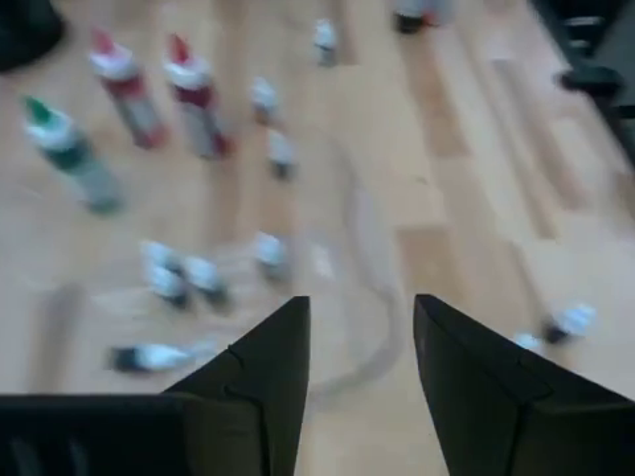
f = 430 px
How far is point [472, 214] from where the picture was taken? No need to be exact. 38 centimetres.
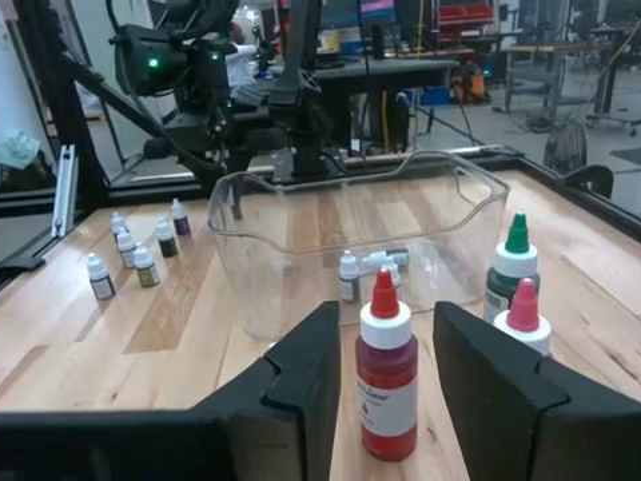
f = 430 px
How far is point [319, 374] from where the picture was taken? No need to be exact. 7 centimetres.
